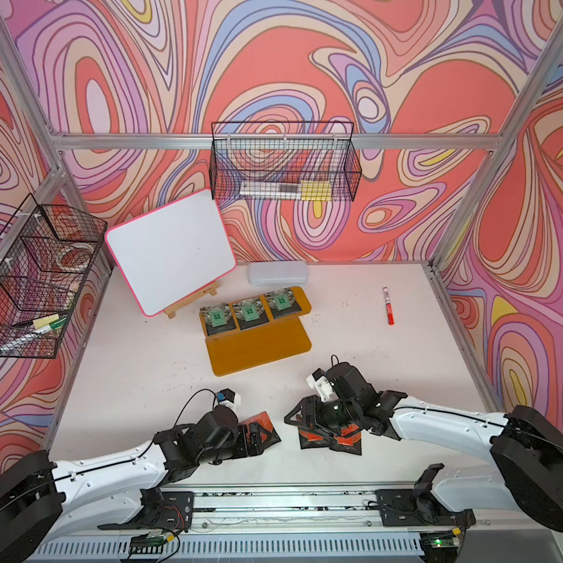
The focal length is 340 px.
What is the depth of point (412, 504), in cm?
74.1
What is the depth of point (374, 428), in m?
0.631
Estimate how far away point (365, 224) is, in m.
1.146
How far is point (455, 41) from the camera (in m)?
0.767
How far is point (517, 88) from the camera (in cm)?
83.1
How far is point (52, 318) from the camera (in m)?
0.741
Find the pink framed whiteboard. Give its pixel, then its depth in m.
(192, 248), 1.045 m
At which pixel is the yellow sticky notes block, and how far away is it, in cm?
(314, 187), 92.2 cm
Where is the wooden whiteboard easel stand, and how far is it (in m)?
(170, 311), 1.037 m
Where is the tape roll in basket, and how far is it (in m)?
(70, 257), 0.889 m
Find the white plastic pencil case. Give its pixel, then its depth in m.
(261, 273), 1.201 m
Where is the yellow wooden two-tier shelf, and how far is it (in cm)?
(239, 344), 101.6 cm
